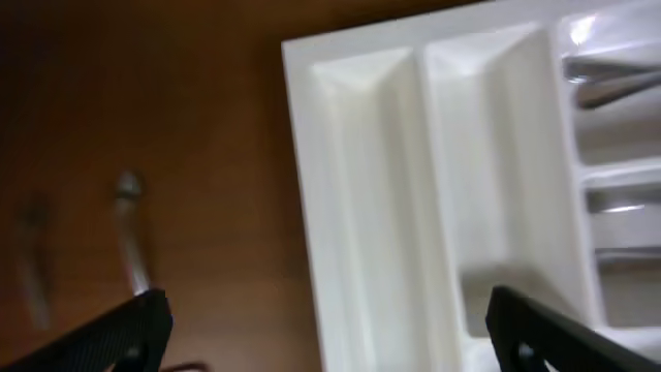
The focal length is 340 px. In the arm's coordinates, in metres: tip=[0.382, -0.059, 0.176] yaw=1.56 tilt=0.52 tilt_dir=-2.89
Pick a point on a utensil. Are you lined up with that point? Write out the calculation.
Utensil: pixel (130, 227)
Spot straight below the gripper: (364, 237)
Error right in the image: about -0.216 m
Error up in the image: about 0.004 m
Image right, in the arm's axes = (cos(yaw), sin(yaw)) = (cos(1.56), sin(1.56)) = (0.011, 1.000)
Image up, in the arm's axes = (-sin(yaw), cos(yaw)) = (-1.000, 0.011)
Move = error right * image right + error up * image up = -0.216 * (0.011, 1.000) + 0.004 * (-1.000, 0.011) = (-0.006, -0.216) m
Target = tip + move = (0.382, -0.059) + (-0.006, -0.216) = (0.376, -0.275) m
Length of the move = sqrt((-0.006)^2 + (-0.216)^2) = 0.216 m
Lined up (within 0.02 m)? 0.216 >= 0.02, so no
